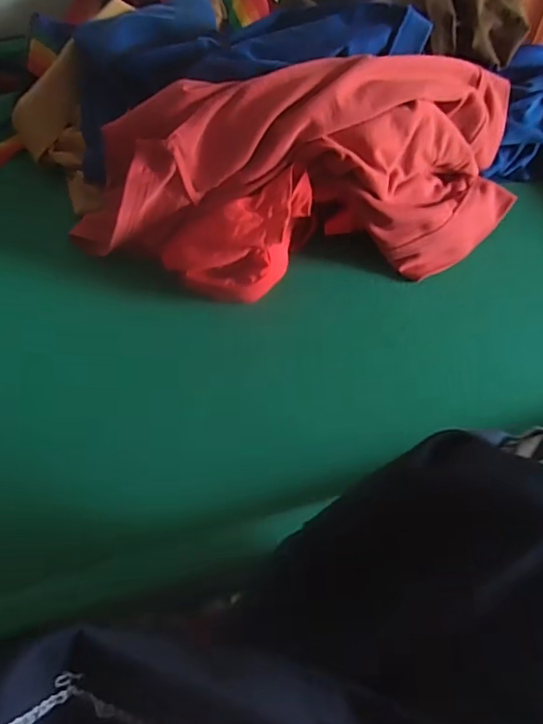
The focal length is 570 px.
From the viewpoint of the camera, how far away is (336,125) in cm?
43.5

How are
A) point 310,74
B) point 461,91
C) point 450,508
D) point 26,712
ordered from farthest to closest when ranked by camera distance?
1. point 461,91
2. point 310,74
3. point 450,508
4. point 26,712

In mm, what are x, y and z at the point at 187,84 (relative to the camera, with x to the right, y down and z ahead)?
(-64, -211, 433)

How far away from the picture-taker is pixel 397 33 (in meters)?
0.478

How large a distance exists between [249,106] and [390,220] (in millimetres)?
142

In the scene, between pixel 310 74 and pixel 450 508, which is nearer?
pixel 450 508

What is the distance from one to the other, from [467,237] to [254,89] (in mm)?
221

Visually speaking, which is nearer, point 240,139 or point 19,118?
point 240,139

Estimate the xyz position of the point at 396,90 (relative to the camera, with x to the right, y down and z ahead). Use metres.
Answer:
(0.096, -0.209, 0.437)

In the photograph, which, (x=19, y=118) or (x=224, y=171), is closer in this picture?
(x=224, y=171)

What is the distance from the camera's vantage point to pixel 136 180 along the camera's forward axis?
439 millimetres

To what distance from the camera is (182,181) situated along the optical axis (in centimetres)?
45.3

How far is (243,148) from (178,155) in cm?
5.0

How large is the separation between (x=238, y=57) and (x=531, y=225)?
11.67 inches

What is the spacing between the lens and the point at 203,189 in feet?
1.512

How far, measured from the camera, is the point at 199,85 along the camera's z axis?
0.433m

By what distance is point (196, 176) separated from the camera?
45.4 cm

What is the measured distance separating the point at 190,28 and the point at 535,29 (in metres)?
0.885

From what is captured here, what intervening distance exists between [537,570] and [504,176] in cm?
44.1

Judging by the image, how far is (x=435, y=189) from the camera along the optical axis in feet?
1.671

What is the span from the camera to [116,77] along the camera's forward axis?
0.507 meters

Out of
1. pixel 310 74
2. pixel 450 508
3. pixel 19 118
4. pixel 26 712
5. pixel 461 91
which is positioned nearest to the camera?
pixel 26 712

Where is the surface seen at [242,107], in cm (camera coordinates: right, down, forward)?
(-2.2, -19.3, 43.0)
